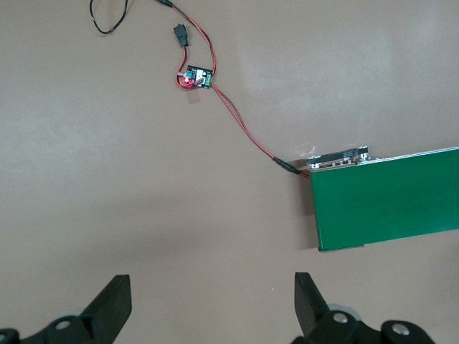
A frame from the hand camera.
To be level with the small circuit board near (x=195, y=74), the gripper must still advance 38.5 cm.
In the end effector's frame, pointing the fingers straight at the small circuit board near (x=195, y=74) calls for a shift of 6.0 cm left and 22.0 cm up.
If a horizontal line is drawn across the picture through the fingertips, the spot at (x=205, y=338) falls below it.
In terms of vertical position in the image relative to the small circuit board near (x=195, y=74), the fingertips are further down.
